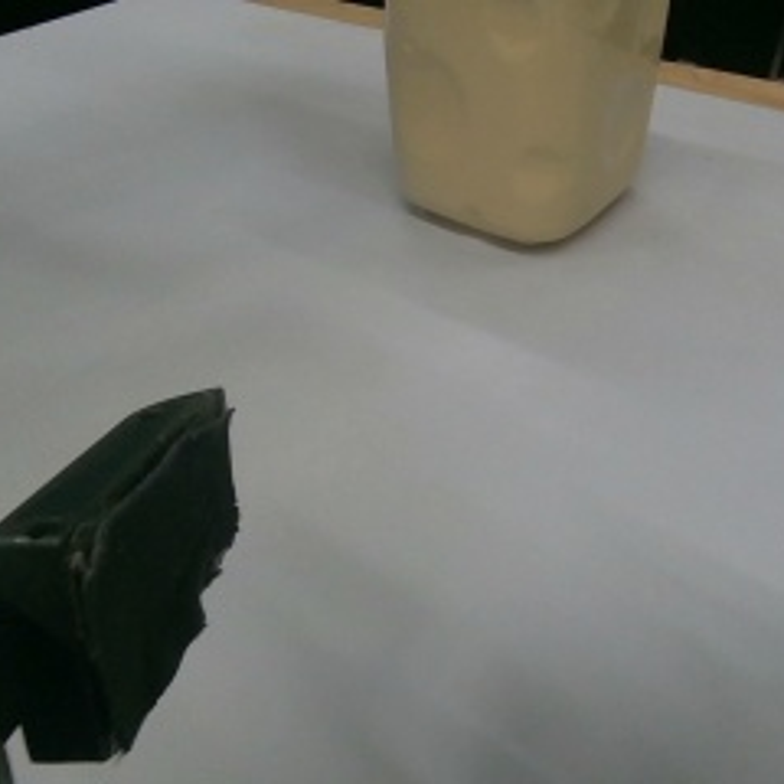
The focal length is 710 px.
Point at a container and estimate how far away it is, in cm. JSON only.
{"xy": [521, 73], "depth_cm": 22.2}
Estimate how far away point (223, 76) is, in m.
0.43
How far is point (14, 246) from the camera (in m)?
0.29
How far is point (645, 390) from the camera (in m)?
0.21
